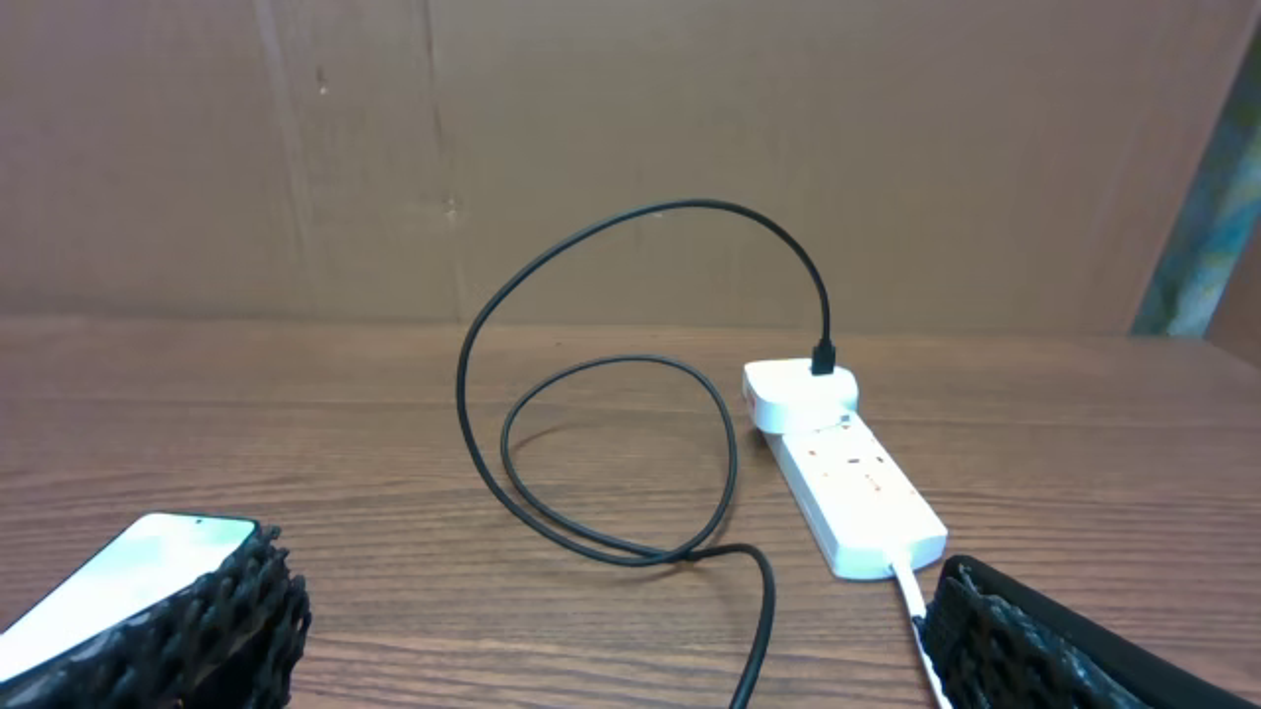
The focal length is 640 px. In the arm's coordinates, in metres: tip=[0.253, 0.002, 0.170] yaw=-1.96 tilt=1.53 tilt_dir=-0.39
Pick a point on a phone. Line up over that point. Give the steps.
Phone: pixel (172, 548)
Going straight down, the gripper lands: below the picture
Offset right in the picture ≈ -0.244 m
Offset up in the picture ≈ 0.190 m
Picture right, in the arm's axes = (cos(yaw), sin(yaw)) = (cos(-1.96), sin(-1.96)) = (-0.379, -0.925)
Picture up, in the arm's axes = (-sin(yaw), cos(yaw)) = (0.925, -0.379)
Move = offset right * picture right + offset up * picture up = -0.244 * (-0.379, -0.925) + 0.190 * (0.925, -0.379) = (0.268, 0.154) m
New position = tip + move = (0.253, 0.002) + (0.268, 0.154) = (0.521, 0.156) m
Length of the move = sqrt(0.268^2 + 0.154^2) = 0.309 m
Lined up to begin with (within 0.02 m)? 0.309 >= 0.02, so no
